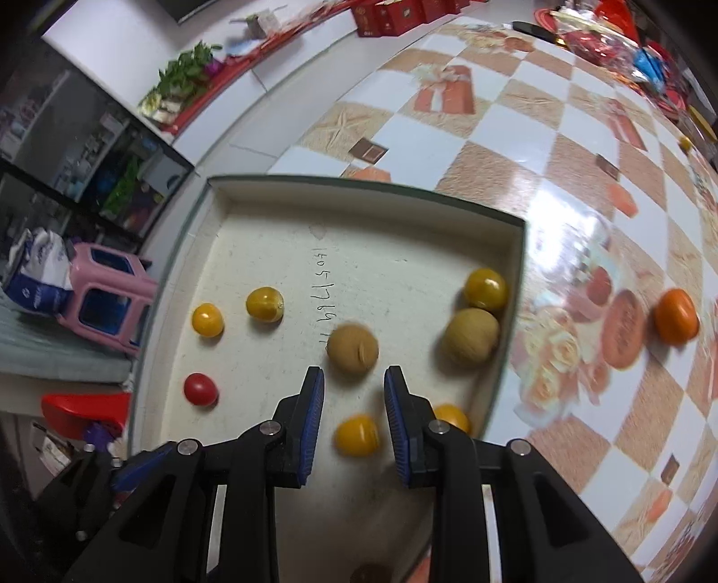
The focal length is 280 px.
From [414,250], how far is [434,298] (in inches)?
1.18

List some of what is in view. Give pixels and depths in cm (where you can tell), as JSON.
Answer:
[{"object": "shallow white tray", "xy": [516, 314], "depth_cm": 10.2}, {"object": "checkered orange-and-white tablecloth", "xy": [561, 148], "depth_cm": 14.3}, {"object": "tan longan", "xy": [352, 349], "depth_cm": 12.2}, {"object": "orange", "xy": [676, 316]}]

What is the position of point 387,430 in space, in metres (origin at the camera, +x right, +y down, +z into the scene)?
(0.019, 0.065, 0.134)

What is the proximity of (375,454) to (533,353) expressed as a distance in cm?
10.2

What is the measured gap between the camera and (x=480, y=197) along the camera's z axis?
0.15 m

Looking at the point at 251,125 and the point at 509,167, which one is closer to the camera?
the point at 509,167

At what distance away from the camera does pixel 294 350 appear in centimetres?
15.5

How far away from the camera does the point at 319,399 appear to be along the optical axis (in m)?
0.11

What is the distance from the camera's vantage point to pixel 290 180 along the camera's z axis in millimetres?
151

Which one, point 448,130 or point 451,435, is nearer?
point 451,435

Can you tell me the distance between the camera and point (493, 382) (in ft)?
0.34

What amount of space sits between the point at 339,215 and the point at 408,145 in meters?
0.08

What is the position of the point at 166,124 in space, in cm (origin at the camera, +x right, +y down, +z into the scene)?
(-88.1, -85.7, 86.8)

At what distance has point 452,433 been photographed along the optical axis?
7.0cm

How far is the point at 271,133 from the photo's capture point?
41.91 inches

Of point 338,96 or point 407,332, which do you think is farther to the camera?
point 338,96

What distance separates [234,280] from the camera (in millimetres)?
178

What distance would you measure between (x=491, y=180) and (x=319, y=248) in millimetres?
124
